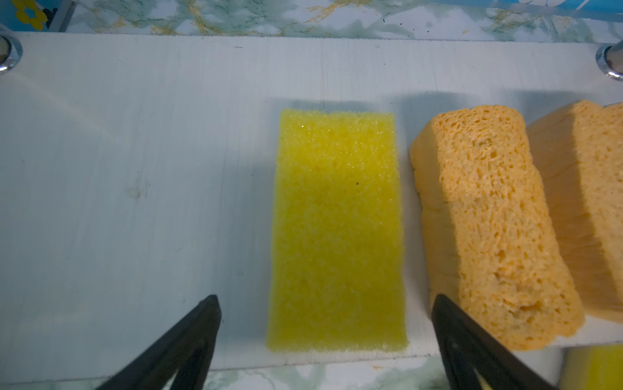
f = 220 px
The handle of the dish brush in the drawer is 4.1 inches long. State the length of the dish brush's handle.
The dish brush's handle is 4.1 inches long.
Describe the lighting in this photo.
The lighting is dim and fairly soft, with gentle shadows around the objects.
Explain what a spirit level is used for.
A spirit level is used to check whether a surface is perfectly horizontal or vertical.
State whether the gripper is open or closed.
It is open
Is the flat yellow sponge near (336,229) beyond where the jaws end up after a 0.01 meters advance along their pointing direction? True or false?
True.
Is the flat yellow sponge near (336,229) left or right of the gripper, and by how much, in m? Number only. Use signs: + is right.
+0.007
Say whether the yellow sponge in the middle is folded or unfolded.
Unfolded
